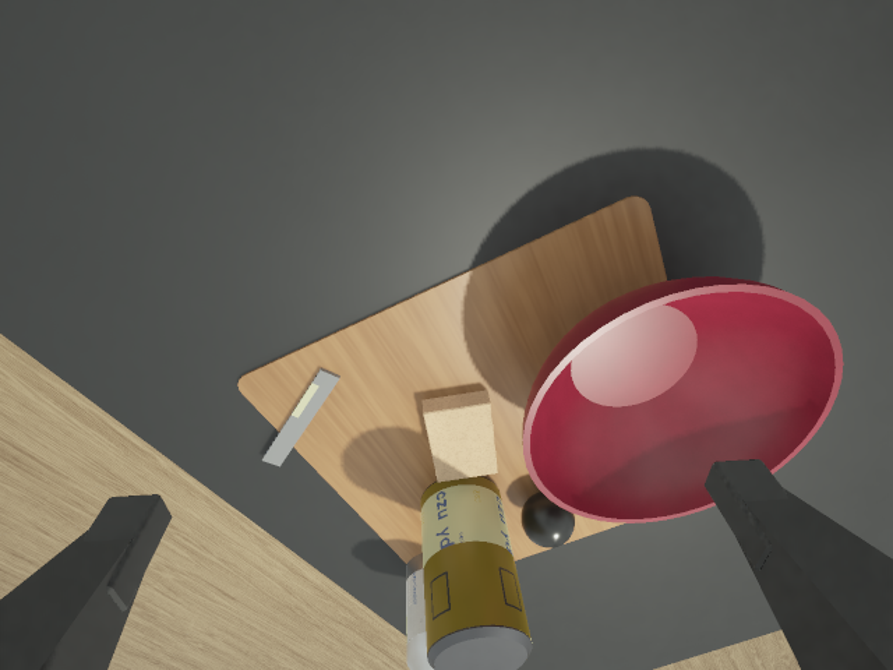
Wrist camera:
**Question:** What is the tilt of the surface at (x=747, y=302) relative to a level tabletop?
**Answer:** around 55°

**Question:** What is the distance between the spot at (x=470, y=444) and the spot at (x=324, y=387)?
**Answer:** around 4.4in

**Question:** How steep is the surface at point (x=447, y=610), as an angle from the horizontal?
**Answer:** around 90°

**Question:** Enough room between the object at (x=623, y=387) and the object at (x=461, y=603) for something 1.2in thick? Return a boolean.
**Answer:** true

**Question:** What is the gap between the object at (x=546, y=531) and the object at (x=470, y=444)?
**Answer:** around 1.8in

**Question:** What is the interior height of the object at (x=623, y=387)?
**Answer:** around 2.5in

